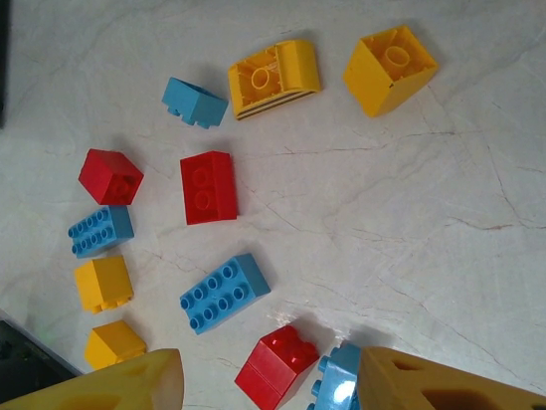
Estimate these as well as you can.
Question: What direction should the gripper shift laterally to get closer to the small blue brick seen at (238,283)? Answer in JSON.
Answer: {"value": "left"}

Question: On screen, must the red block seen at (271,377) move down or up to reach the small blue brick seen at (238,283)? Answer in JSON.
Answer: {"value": "up"}

